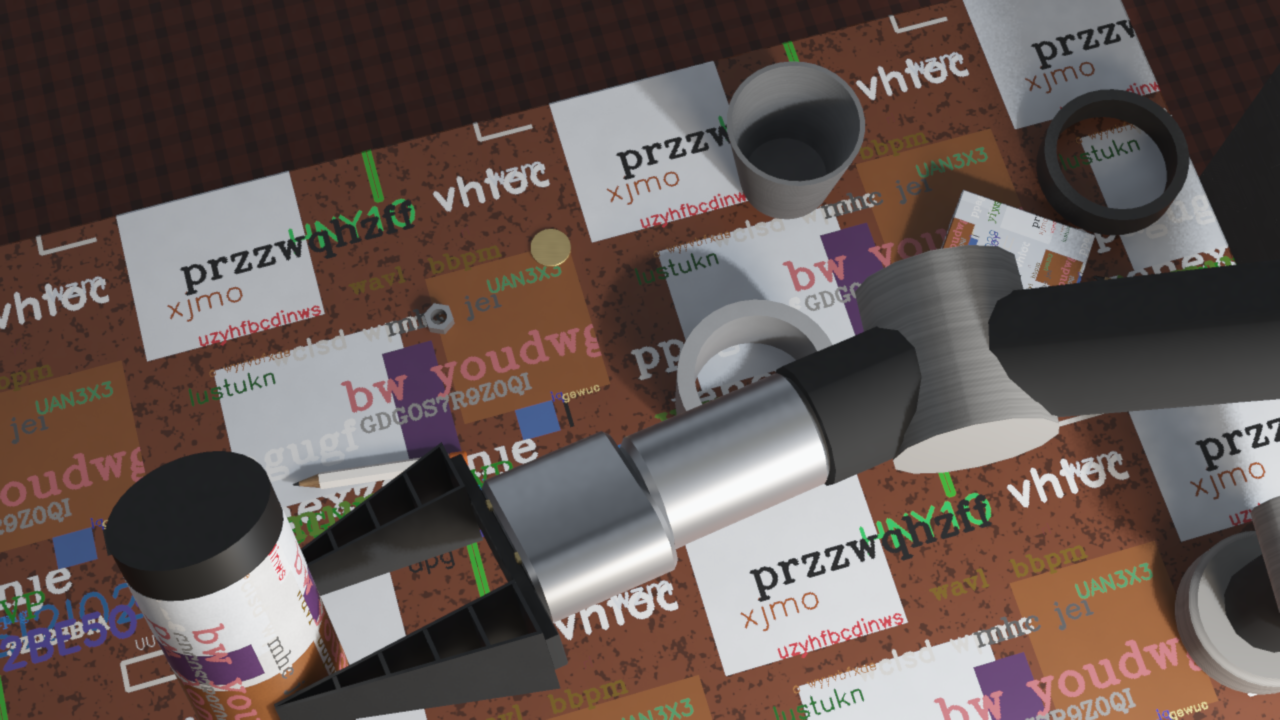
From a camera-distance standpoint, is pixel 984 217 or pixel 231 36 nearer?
pixel 984 217

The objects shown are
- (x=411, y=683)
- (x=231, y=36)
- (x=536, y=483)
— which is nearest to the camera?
(x=411, y=683)

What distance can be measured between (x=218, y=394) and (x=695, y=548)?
12.04 inches

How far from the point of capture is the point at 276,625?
2.080ft

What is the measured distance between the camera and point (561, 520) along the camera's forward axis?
0.682 metres

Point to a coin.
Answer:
(550, 248)

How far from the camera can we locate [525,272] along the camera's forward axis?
3.658 ft

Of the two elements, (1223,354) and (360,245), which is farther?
(360,245)

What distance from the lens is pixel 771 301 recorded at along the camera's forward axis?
105.8 cm

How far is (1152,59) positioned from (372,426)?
119.2cm

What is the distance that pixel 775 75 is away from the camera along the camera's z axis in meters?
1.084

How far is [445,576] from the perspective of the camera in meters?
1.050

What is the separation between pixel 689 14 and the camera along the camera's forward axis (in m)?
1.967

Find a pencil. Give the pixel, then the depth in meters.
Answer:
[361, 474], 1.061 meters

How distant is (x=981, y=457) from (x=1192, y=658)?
366 millimetres

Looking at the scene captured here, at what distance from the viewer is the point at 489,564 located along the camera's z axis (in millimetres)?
1053

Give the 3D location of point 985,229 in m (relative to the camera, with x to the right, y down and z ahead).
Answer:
(0.213, -0.080, 1.098)

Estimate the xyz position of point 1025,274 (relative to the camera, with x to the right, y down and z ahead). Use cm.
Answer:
(23.6, -5.2, 108.8)

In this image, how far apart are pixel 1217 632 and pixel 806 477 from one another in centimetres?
41.5
